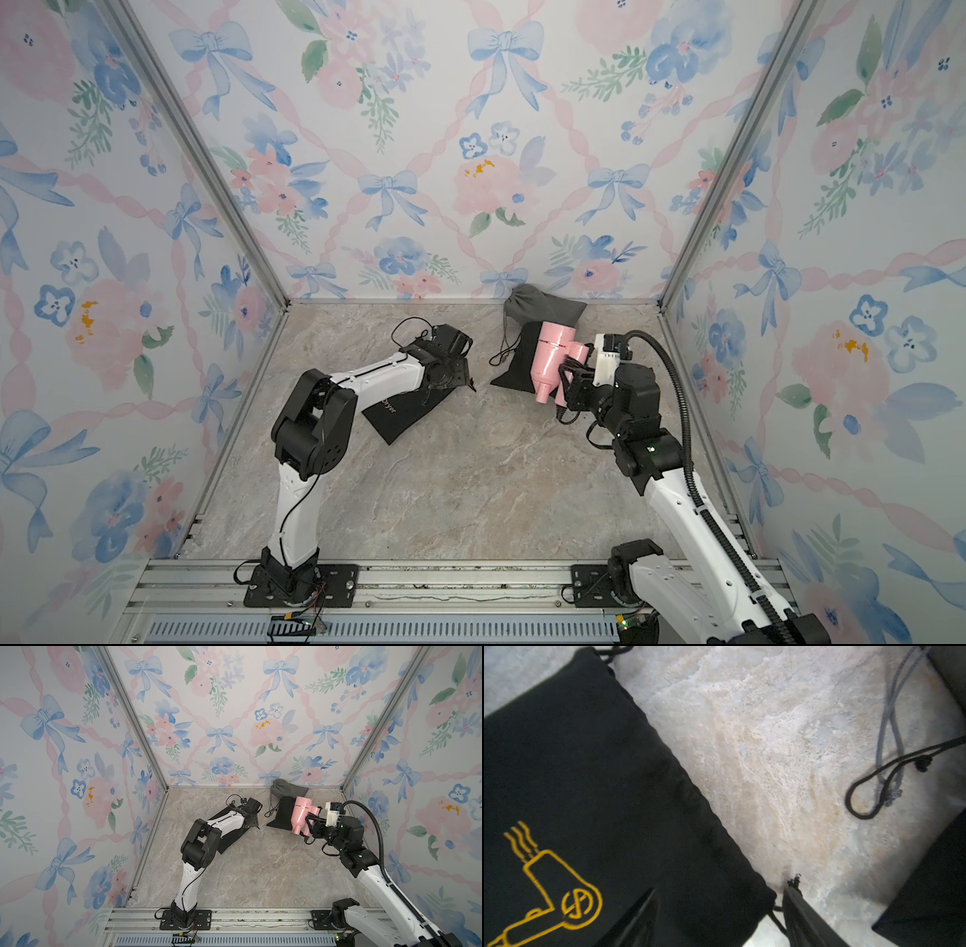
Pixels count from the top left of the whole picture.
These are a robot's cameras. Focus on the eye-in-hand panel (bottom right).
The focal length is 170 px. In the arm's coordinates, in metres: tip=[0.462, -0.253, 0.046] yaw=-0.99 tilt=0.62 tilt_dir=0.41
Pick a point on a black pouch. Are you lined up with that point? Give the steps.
Black pouch: at (588, 776)
Where the gripper would land, going straight down: (716, 878)
Gap right in the image: about -0.088 m
Gap up in the image: about 0.067 m
Image right, in the arm's axes = (cos(yaw), sin(yaw)) = (cos(-0.99), sin(-0.99)) = (0.549, -0.836)
Image up, in the arm's axes = (-sin(yaw), cos(yaw)) = (0.836, 0.549)
Move = gap right * image right + gap up * image up = -0.088 * (0.549, -0.836) + 0.067 * (0.836, 0.549) = (0.008, 0.110) m
Goal = tip + move = (0.462, -0.253) + (0.008, 0.110) = (0.470, -0.143) m
Distance to move = sqrt(0.008^2 + 0.110^2) = 0.110 m
Lined up (within 0.02 m)? 0.110 >= 0.02, so no
